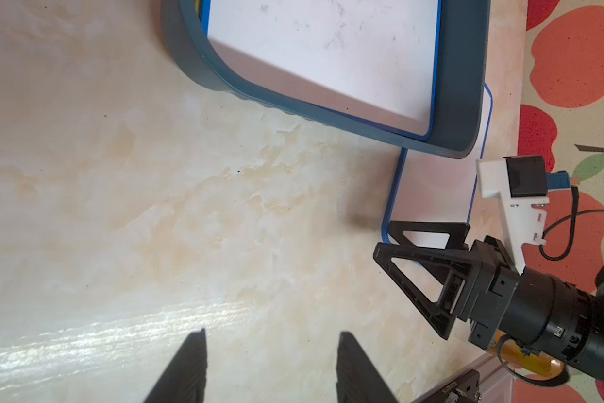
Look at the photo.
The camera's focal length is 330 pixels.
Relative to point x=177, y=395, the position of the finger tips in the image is higher.
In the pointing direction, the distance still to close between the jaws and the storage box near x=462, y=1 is 35.5 centimeters.
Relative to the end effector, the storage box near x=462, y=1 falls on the right.
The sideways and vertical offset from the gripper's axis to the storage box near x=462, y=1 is 22.1 centimeters to the right and 7.2 centimeters up.
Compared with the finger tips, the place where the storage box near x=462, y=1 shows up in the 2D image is higher.
